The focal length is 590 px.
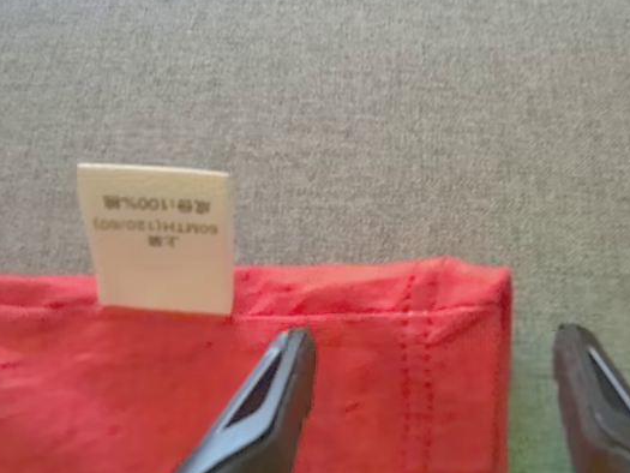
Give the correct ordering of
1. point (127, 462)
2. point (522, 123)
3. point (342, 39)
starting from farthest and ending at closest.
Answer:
point (342, 39)
point (522, 123)
point (127, 462)

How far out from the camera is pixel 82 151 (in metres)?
0.16

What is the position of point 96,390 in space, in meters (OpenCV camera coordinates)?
(-0.044, 0.032, 0.128)

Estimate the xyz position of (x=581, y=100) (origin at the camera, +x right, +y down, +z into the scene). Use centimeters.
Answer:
(6.7, -3.5, 14.5)

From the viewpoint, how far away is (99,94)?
17.1cm

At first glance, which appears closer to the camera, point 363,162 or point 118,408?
point 118,408

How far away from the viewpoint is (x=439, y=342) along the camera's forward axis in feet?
0.37

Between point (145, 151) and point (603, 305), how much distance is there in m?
0.12

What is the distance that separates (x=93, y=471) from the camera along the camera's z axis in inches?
4.76

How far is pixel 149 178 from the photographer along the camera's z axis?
4.61 inches

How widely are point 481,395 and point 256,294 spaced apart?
5.2 centimetres

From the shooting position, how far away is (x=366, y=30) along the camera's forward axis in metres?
0.17

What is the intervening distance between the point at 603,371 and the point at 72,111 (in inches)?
5.76

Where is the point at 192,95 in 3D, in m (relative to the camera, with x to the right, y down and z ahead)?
(-0.031, -0.036, 0.166)

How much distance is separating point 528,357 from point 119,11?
14.7 cm

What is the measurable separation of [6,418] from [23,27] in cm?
11.4

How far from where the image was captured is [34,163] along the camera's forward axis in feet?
0.54

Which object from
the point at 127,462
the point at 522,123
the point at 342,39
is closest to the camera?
the point at 127,462

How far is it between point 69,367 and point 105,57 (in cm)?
8.9

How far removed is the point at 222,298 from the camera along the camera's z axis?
128mm

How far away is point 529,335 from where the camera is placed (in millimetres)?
122

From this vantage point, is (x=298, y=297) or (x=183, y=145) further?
(x=183, y=145)

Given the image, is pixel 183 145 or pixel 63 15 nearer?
pixel 183 145
